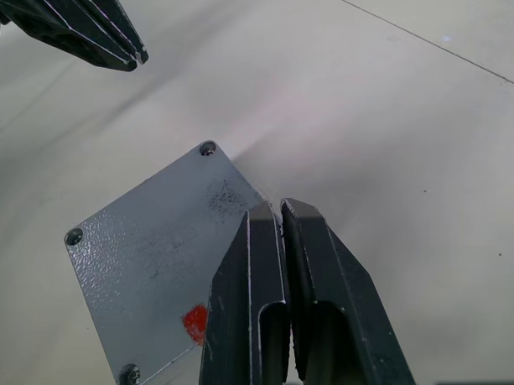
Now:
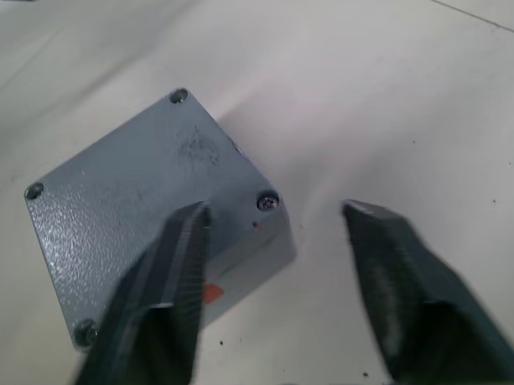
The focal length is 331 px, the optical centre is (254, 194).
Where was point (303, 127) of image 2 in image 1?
[317, 169]
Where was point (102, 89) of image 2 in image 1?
[127, 117]
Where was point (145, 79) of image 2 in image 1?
[168, 110]
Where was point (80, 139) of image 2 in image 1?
[104, 166]
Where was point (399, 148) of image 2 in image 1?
[407, 197]
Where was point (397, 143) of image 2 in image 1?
[405, 192]
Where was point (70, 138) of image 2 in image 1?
[95, 165]
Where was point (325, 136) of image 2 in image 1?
[337, 180]
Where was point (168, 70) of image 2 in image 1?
[190, 103]
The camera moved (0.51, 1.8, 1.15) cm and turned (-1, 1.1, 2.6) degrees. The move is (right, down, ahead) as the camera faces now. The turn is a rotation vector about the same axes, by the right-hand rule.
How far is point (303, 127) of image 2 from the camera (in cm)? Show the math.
Same point in image 1: (317, 169)
Lens distortion: small
Without the rotation = (317, 169) rotated by (1, -1.1, -2.6) degrees = (309, 161)
Disparity in y = 161 - 127 = 34 px
Pixels from centre = 161 - 194 = -33 px
Depth = (focal length × move down - pixels from centre × move ahead) / disparity = (331 × 1.8 - (-33) × 1.15) / 34 = (595.8 - (-37.95)) / 34 = 633.75 / 34 = 18.6 cm
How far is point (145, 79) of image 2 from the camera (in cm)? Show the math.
Same point in image 1: (168, 110)
Lens distortion: small
Without the rotation = (168, 110) rotated by (1, -1.1, -2.6) degrees = (157, 108)
Disparity in y = 108 - 79 = 29 px
Pixels from centre = 108 - 194 = -86 px
Depth = (focal length × move down - pixels from centre × move ahead) / disparity = (331 × 1.8 - (-86) × 1.15) / 29 = (595.8 - (-98.9)) / 29 = 694.7 / 29 = 24.0 cm
